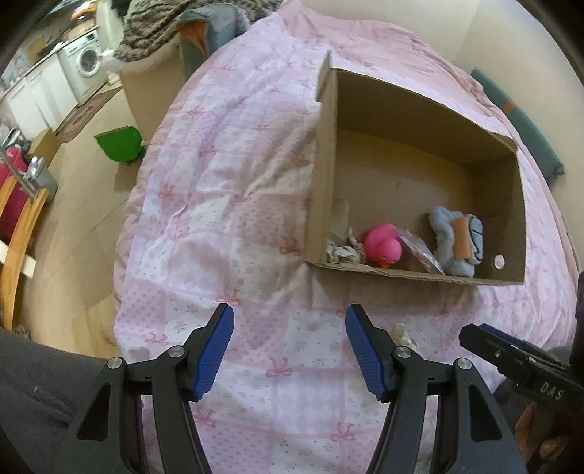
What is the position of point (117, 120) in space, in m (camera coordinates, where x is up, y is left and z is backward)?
(0.907, 1.222, -1.044)

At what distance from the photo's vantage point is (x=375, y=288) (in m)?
0.233

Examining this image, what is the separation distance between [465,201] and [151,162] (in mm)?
464

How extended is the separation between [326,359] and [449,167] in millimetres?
320

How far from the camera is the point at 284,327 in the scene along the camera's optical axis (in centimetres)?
20.2

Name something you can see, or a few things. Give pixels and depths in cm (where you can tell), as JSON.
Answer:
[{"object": "striped blanket", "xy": [164, 25]}, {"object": "light blue plush toy", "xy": [456, 240], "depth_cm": 21.8}, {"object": "pink rubber duck", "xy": [382, 246], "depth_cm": 22.0}, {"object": "green dustpan", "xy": [120, 144], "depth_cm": 72.3}, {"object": "pink patterned bedspread", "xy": [226, 204], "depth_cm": 25.0}, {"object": "cardboard box", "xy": [325, 174], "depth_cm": 16.4}]

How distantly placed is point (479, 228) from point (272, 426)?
32.1 centimetres

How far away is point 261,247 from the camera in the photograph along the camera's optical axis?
0.231 m

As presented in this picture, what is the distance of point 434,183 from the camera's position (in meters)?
0.262

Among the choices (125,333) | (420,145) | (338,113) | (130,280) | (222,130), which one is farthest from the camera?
(222,130)

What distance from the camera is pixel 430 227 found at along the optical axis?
0.844ft

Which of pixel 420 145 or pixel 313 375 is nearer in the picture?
pixel 313 375

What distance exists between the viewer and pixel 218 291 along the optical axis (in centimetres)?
21.0

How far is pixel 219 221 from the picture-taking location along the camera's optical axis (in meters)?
0.235

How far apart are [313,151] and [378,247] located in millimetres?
168

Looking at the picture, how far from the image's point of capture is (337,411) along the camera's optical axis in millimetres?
167

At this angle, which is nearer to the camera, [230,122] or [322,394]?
[322,394]

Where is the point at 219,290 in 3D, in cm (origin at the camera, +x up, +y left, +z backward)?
(-4.1, 6.9, -21.1)
